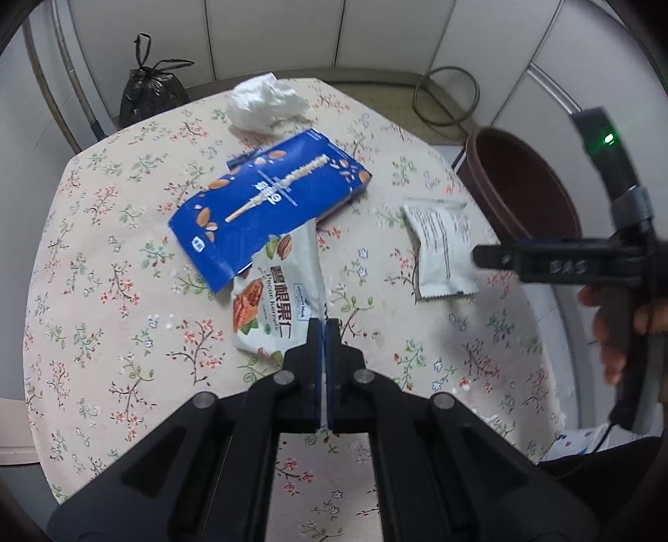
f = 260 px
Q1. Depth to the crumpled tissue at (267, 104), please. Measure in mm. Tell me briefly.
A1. Looks like 225 mm.

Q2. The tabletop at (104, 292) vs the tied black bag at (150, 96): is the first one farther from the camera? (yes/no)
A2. No

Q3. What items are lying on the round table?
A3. Blue snack package, two white packets, crumpled tissue

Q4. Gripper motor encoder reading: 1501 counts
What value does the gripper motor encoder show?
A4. 1501 counts

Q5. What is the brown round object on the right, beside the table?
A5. It is a brown bin with an open top.

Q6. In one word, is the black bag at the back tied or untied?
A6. Tied

